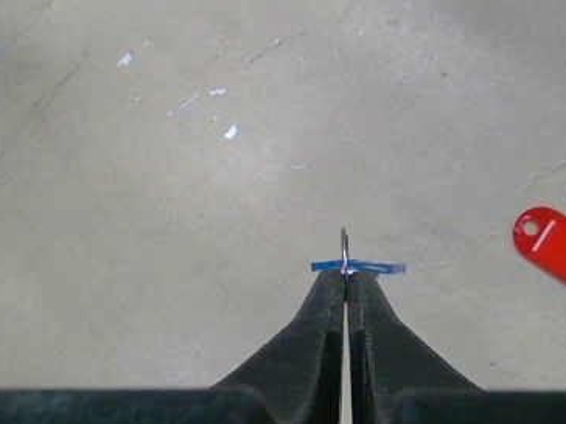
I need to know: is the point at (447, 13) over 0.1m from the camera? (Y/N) Y
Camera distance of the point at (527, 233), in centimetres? ~23cm
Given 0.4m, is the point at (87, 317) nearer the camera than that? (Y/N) Y
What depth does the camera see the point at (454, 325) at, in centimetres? ~24cm
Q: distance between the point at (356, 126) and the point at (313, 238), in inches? ~2in
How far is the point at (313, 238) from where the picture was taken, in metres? ~0.26m
